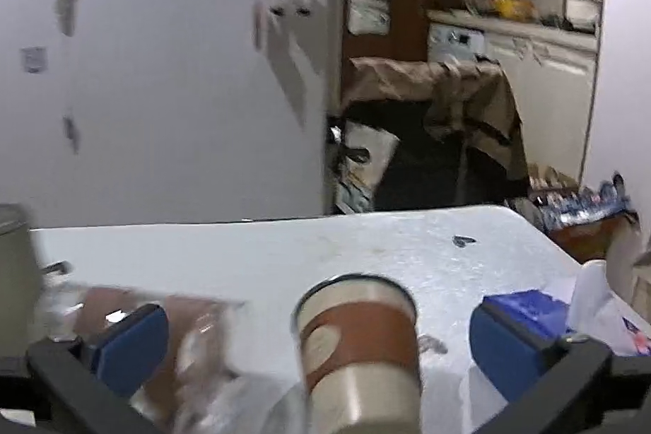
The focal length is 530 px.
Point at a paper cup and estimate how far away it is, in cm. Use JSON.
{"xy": [360, 354], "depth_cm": 27.5}
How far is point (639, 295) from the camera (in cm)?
147.2
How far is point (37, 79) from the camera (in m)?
1.03
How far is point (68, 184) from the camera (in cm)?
111.6
